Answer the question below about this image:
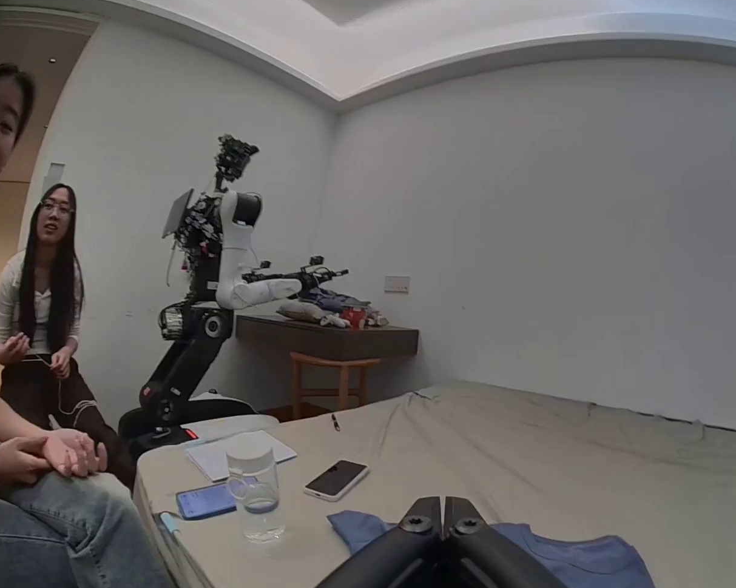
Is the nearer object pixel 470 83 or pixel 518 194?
pixel 518 194

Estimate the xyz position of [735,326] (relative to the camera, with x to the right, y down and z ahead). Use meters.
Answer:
(1.447, 0.056, 0.829)

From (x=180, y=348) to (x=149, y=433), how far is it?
0.356 meters

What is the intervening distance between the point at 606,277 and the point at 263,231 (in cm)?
194.1

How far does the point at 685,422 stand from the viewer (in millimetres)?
897

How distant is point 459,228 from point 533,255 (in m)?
0.428

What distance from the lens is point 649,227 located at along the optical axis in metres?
1.132

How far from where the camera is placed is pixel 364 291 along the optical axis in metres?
2.165

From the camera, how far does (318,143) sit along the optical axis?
7.968ft

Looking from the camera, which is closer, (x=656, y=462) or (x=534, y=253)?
(x=656, y=462)

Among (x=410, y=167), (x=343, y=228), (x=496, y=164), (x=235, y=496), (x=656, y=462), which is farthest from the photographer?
(x=343, y=228)

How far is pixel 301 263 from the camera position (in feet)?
7.880

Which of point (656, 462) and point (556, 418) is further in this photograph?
point (556, 418)

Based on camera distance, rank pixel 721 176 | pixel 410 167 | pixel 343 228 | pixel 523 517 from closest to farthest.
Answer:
pixel 523 517 → pixel 721 176 → pixel 410 167 → pixel 343 228

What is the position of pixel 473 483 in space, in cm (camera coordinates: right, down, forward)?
(20.0, 37.5, 59.0)

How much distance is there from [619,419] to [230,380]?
2047 millimetres

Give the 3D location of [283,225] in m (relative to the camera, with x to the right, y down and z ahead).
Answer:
(-0.571, -0.462, 2.271)

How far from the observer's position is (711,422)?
839 millimetres

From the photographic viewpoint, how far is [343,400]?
1427mm

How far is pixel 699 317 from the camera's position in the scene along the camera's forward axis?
0.949 meters

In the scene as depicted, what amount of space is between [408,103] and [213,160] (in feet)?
4.131

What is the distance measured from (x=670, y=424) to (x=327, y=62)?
2.924 m

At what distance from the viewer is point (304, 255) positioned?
2.427 meters
